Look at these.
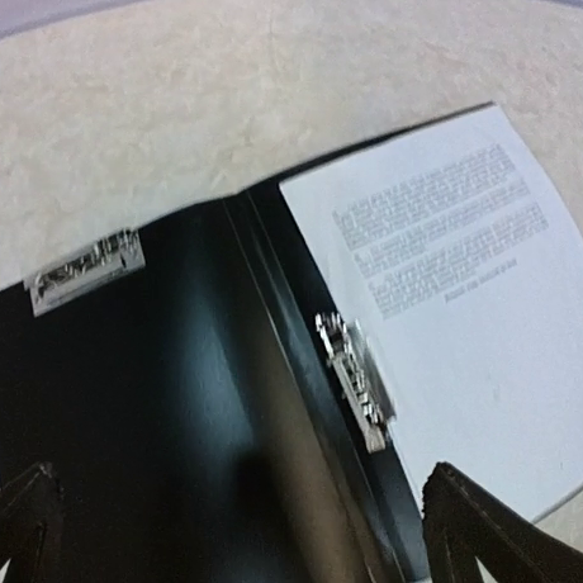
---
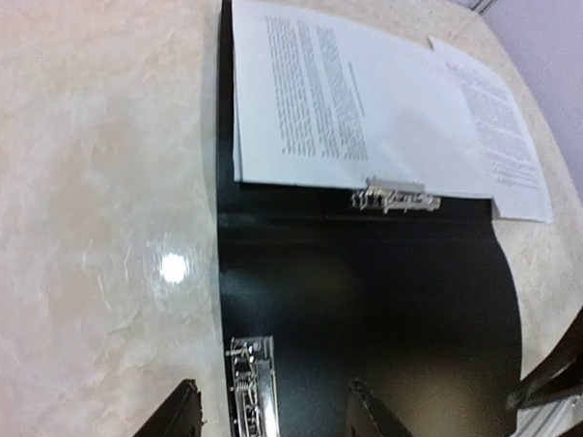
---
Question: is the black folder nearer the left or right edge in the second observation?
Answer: right

